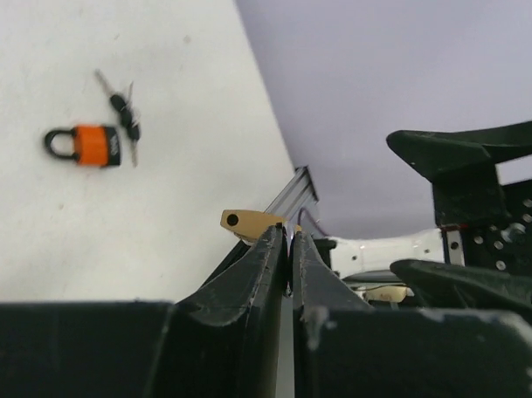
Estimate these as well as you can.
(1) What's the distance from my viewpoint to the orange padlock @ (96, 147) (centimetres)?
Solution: The depth is 39.3 cm.
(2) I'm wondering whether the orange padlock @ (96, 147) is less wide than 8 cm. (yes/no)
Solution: Yes
